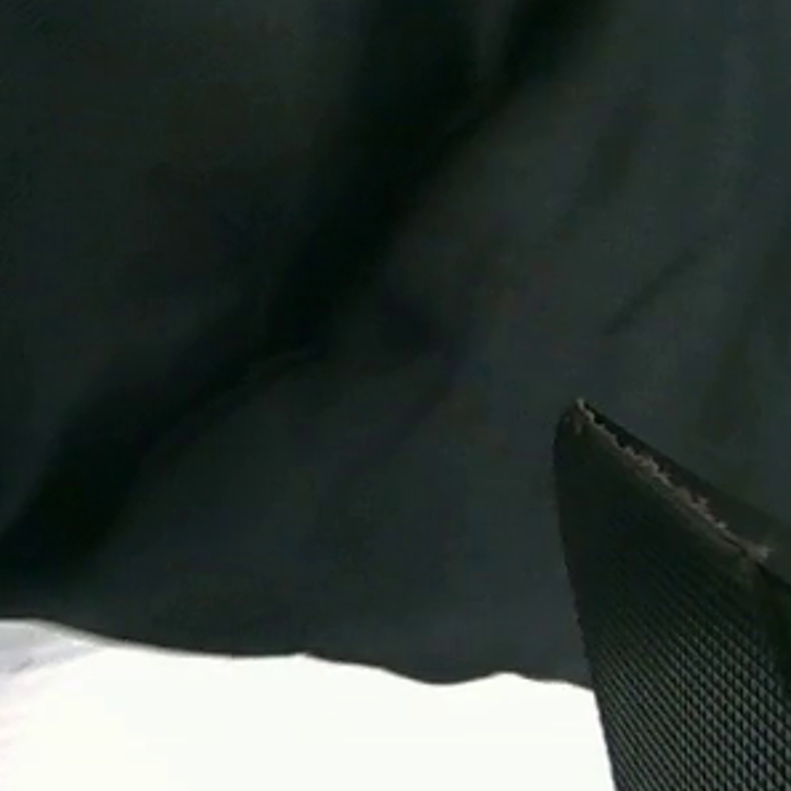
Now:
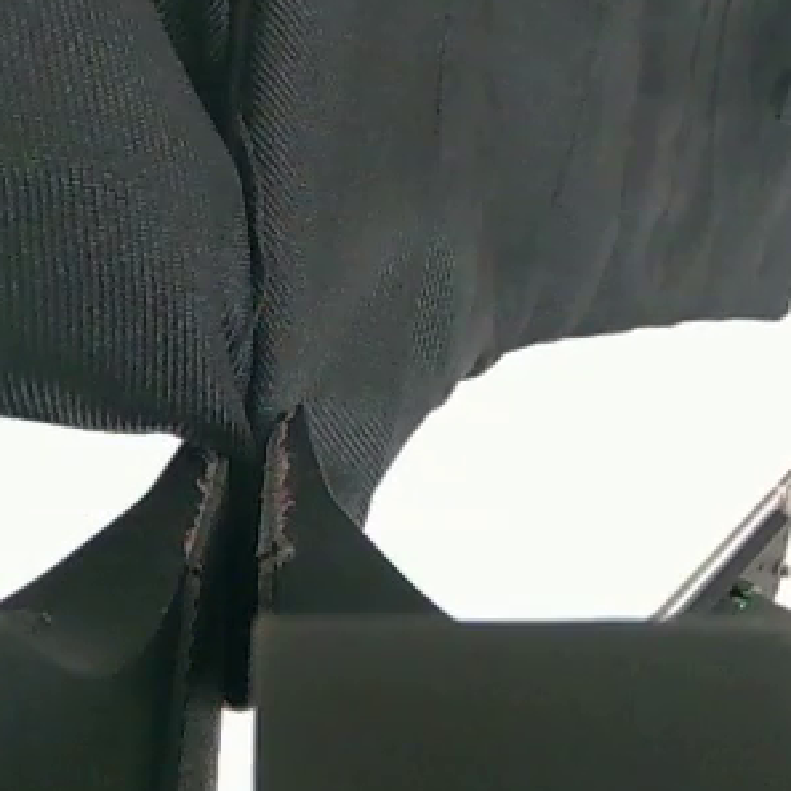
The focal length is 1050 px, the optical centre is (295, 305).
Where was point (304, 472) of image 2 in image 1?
on the gripper
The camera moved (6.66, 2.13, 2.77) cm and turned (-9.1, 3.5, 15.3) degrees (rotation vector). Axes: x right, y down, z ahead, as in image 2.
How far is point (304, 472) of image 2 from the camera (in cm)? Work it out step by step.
In image 1: it moves with the camera, so can't triangulate
Estimated depth ~ 11.5 cm
